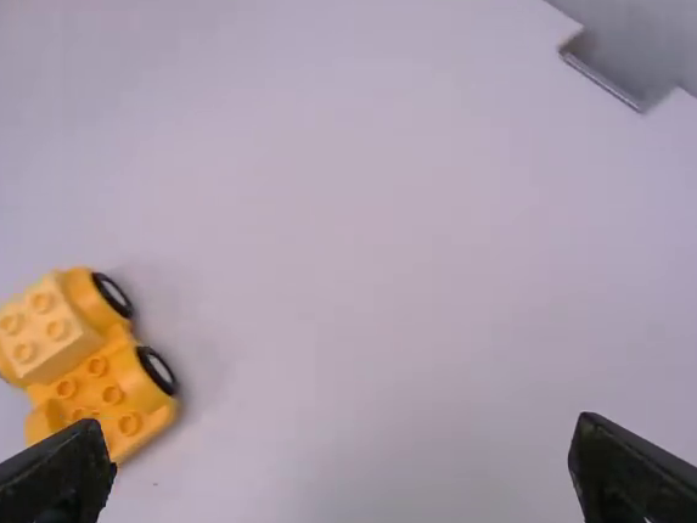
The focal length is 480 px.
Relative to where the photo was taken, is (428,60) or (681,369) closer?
(681,369)

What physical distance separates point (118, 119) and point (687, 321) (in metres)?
0.334

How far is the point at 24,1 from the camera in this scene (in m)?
0.346

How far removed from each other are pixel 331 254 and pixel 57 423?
14.6 centimetres

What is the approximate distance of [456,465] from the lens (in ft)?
0.680

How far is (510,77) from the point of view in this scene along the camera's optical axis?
0.953 ft

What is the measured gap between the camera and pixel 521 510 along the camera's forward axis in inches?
7.83

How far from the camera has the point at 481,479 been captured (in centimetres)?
20.4

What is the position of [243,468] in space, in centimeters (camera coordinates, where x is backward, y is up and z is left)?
(-21.1, -9.3, 4.7)

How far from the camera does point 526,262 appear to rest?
243mm

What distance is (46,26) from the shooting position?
33.4 cm

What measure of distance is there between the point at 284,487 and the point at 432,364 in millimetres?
87

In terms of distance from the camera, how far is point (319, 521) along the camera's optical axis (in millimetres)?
201

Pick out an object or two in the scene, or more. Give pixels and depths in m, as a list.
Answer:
- paler block [46, 327]: 0.200 m
- little yellow car [117, 398]: 0.204 m

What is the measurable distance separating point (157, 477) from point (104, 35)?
291mm

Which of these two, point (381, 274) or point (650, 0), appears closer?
point (381, 274)

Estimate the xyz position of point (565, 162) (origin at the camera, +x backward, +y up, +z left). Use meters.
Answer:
(-0.265, 0.054, -0.119)

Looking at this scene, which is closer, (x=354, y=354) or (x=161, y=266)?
(x=354, y=354)
